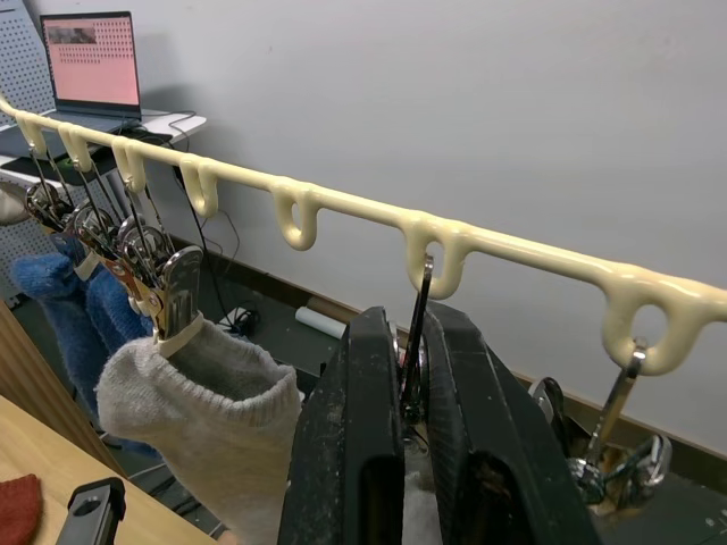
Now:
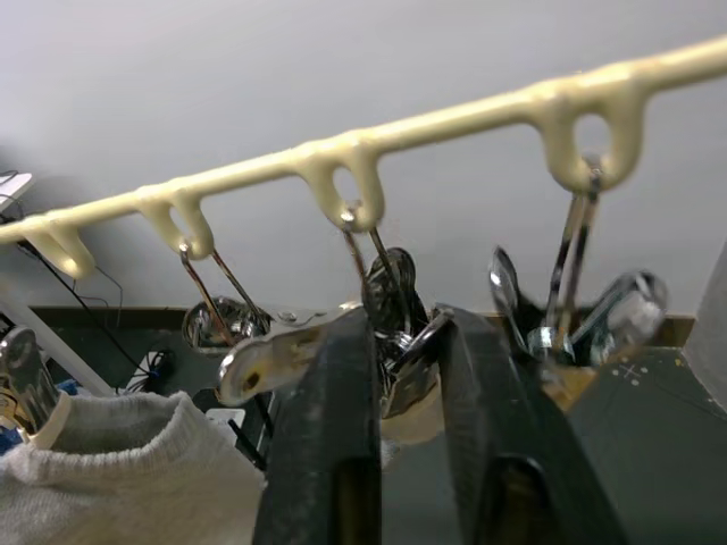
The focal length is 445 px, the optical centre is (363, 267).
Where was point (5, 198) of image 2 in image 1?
[179, 132]
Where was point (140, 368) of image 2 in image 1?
[227, 318]
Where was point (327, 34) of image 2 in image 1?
[522, 67]
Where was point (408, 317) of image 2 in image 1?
moved
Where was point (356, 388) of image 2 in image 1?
on the gripper
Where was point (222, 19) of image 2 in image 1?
[423, 27]
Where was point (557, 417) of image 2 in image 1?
on the gripper
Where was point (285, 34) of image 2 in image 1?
[479, 56]
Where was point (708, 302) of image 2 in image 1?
out of view
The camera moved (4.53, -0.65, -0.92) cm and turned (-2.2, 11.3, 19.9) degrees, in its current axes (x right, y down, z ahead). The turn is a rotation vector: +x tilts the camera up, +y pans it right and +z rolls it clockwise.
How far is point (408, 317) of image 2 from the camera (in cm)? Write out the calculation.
In image 1: it moved, so can't triangulate
Estimated depth ≈ 10.9 cm
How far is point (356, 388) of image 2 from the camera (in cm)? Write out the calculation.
In image 1: it moves with the camera, so can't triangulate
Estimated depth ≈ 6.9 cm
